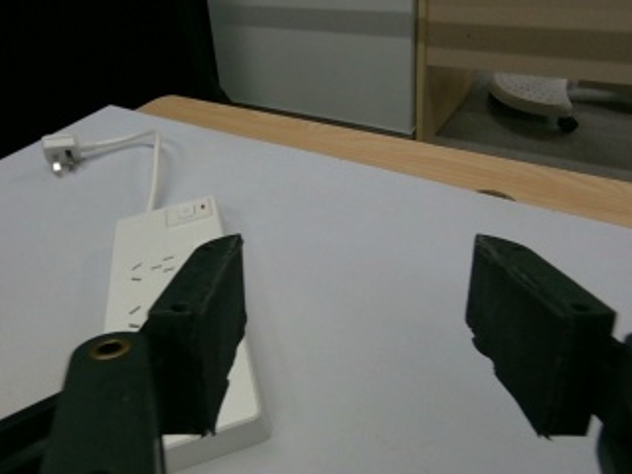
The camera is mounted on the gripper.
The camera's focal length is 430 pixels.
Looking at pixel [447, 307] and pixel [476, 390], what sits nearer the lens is pixel [476, 390].
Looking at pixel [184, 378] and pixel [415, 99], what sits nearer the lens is pixel [184, 378].
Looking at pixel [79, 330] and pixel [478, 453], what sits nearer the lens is pixel [478, 453].
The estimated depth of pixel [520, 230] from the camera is 327 mm.
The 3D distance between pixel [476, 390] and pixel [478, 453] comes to 35 mm.
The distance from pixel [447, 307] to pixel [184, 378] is 236 mm.
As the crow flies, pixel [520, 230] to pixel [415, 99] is 1249 mm.
